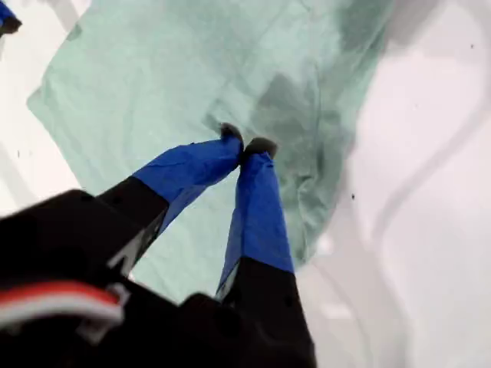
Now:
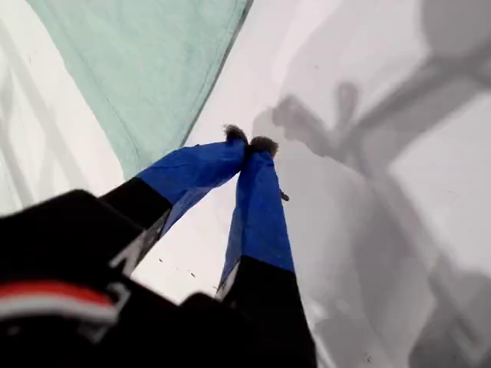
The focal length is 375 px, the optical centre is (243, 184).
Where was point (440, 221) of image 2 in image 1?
out of view
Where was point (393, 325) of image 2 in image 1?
out of view
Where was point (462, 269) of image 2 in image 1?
out of view
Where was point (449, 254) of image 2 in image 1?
out of view
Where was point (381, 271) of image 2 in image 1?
out of view
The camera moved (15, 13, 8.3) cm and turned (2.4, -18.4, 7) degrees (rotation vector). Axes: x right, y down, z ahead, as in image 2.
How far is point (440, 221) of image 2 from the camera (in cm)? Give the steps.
In image 1: out of view, so can't triangulate
Depth by eye ≈ 16.0 cm
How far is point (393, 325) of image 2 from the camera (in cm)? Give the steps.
In image 1: out of view, so can't triangulate
Depth by eye ≈ 18.5 cm
